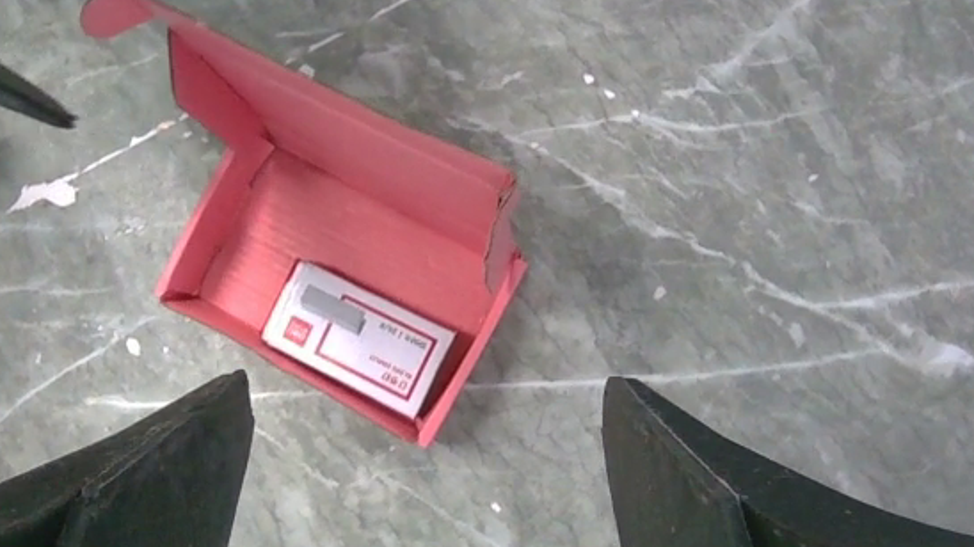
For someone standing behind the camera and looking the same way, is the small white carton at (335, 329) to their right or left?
left
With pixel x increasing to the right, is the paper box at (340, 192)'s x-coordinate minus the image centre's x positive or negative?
negative
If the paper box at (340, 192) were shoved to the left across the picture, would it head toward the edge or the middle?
the edge
